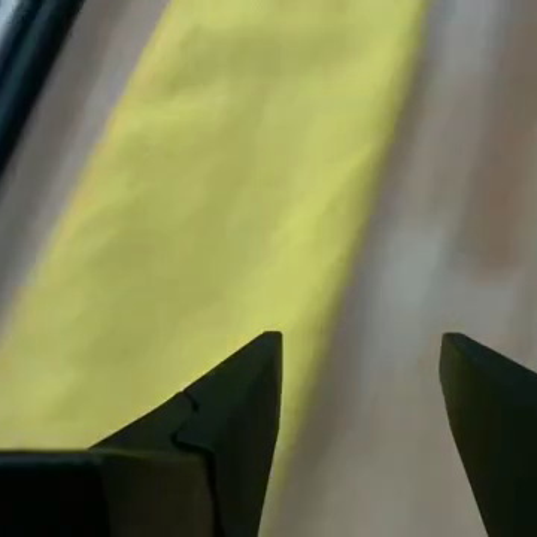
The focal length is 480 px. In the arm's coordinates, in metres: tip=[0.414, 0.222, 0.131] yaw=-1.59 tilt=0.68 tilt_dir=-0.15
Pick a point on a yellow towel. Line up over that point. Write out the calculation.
Yellow towel: pixel (205, 240)
Going straight down, the gripper lands at: (322, 397)
Error right in the image ~ -0.058 m
Error up in the image ~ 0.074 m
Image right, in the arm's axes = (cos(yaw), sin(yaw)) = (cos(-1.59), sin(-1.59)) = (-0.019, -1.000)
Image up, in the arm's axes = (-sin(yaw), cos(yaw)) = (1.000, -0.019)
Move = error right * image right + error up * image up = -0.058 * (-0.019, -1.000) + 0.074 * (1.000, -0.019) = (0.075, 0.057) m
Target = tip + move = (0.414, 0.222) + (0.075, 0.057) = (0.489, 0.279) m
Length of the move = sqrt(0.075**2 + 0.057**2) = 0.094 m
Lined up before the move (within 0.02 m)? 0.094 >= 0.02, so no
